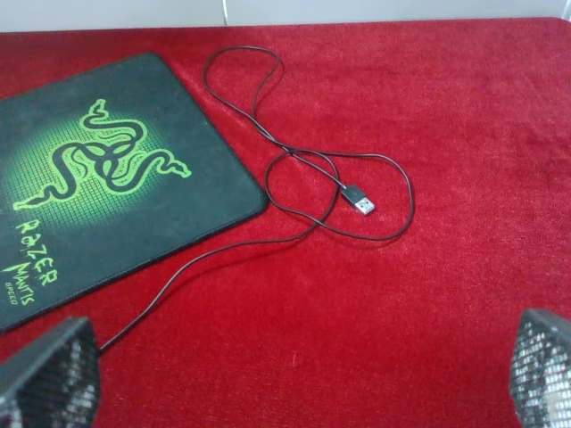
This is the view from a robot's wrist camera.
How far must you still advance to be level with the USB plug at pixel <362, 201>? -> 13.0in
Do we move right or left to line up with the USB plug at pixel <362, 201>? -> right
